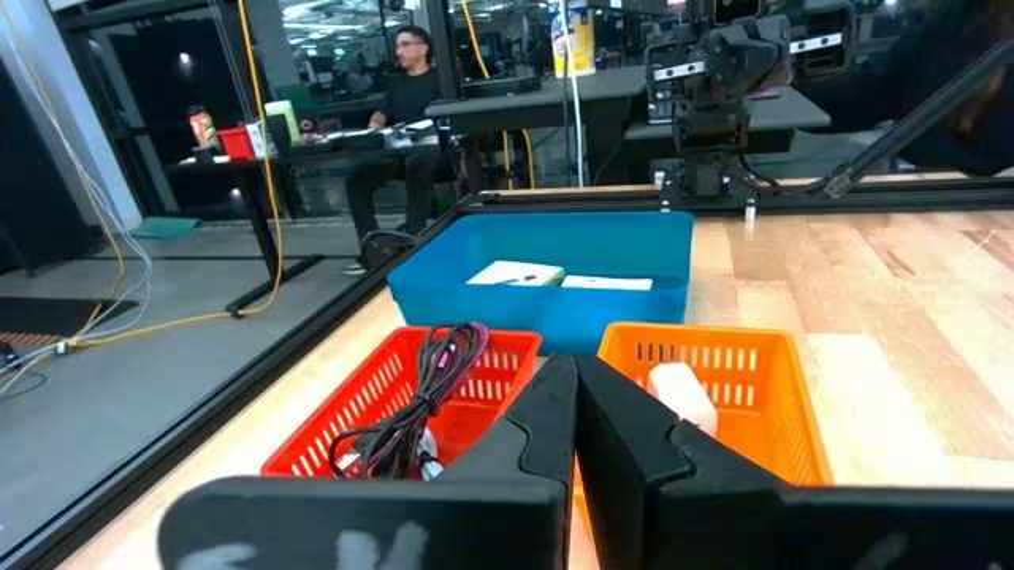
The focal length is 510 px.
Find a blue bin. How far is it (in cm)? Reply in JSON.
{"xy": [618, 244], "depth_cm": 54.1}
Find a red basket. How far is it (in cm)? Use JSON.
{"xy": [374, 393], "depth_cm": 34.9}
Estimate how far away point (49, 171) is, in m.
3.770
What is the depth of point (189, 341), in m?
2.471
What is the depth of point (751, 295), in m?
0.482
